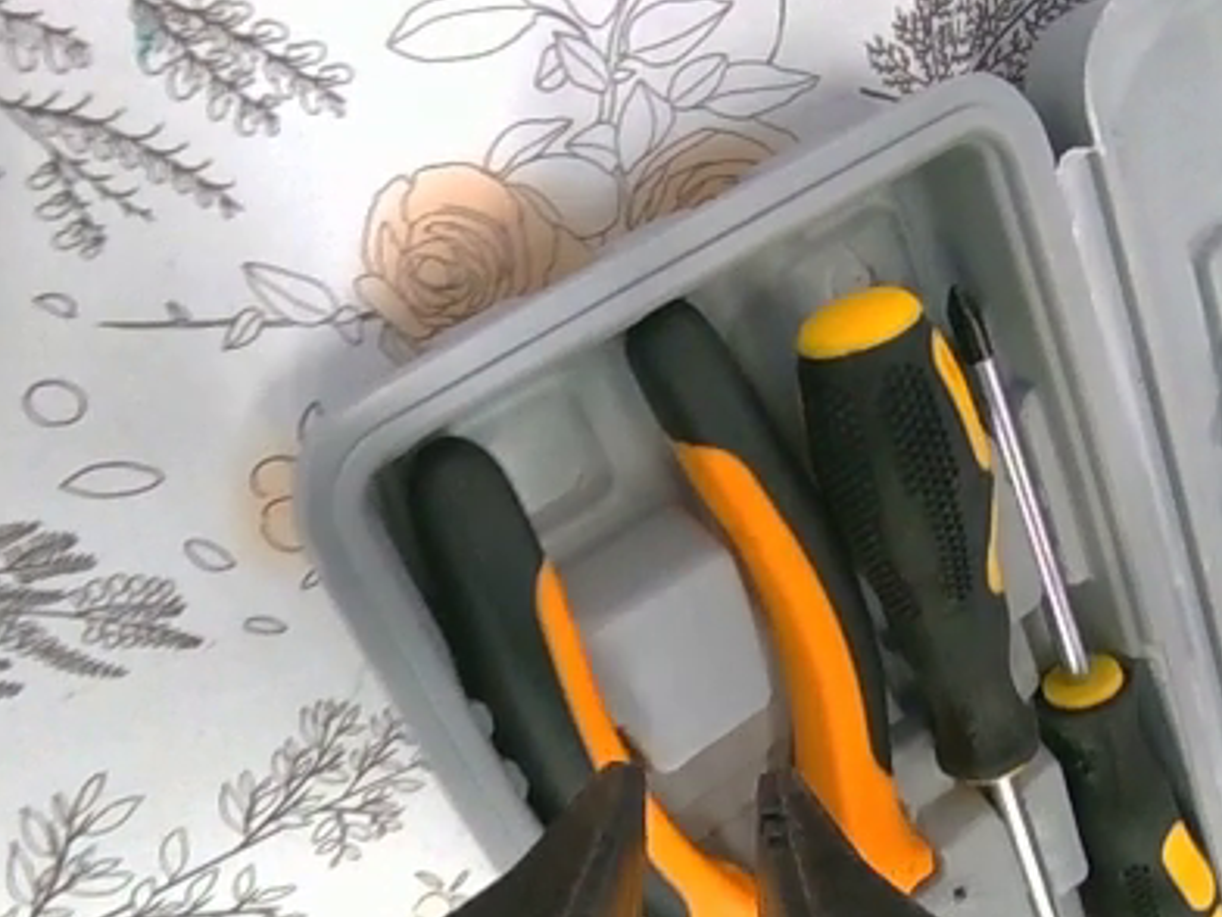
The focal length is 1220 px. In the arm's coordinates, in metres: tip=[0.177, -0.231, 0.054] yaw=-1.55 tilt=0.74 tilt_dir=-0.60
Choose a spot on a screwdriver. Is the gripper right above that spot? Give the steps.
Screwdriver: at (899, 453)
Where the gripper would land: (616, 731)
Error right in the image ~ 0.041 m
Error up in the image ~ 0.036 m
Image right, in the arm's axes = (cos(yaw), sin(yaw)) = (cos(-1.55), sin(-1.55)) = (0.021, -1.000)
Image up, in the arm's axes = (-sin(yaw), cos(yaw)) = (1.000, 0.021)
Move = error right * image right + error up * image up = 0.041 * (0.021, -1.000) + 0.036 * (1.000, 0.021) = (0.037, -0.040) m
New position = tip + move = (0.177, -0.231) + (0.037, -0.040) = (0.214, -0.271) m
Distance to move = sqrt(0.037**2 + (-0.040)**2) = 0.054 m
Lined up (within 0.02 m)? 0.054 >= 0.02, so no
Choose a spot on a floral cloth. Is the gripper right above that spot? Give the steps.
Floral cloth: at (110, 169)
Where the gripper would land: (616, 731)
Error right in the image ~ -0.053 m
Error up in the image ~ 0.073 m
Image right, in the arm's axes = (cos(yaw), sin(yaw)) = (cos(-1.55), sin(-1.55)) = (0.021, -1.000)
Image up, in the arm's axes = (-sin(yaw), cos(yaw)) = (1.000, 0.021)
Move = error right * image right + error up * image up = -0.053 * (0.021, -1.000) + 0.073 * (1.000, 0.021) = (0.072, 0.055) m
New position = tip + move = (0.177, -0.231) + (0.072, 0.055) = (0.249, -0.176) m
Distance to move = sqrt(0.072**2 + 0.055**2) = 0.091 m
Lined up (within 0.02 m)? 0.091 >= 0.02, so no
